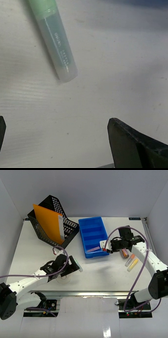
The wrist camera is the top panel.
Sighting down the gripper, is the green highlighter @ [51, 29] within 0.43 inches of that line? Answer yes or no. No
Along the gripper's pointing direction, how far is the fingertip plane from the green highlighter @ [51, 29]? Approx. 0.087 metres
